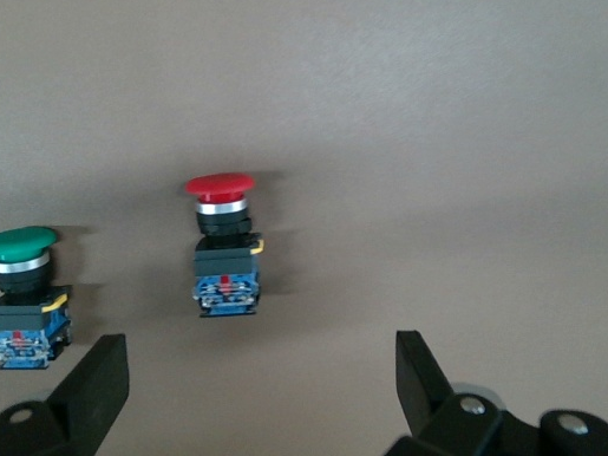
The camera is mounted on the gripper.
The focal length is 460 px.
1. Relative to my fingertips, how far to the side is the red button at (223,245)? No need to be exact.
27 millimetres left
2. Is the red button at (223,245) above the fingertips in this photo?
yep
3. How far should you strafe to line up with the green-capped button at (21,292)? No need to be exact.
144 millimetres left
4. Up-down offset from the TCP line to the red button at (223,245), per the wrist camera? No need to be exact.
9 millimetres up
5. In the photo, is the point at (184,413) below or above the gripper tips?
below
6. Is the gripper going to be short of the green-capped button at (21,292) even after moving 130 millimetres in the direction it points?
nope
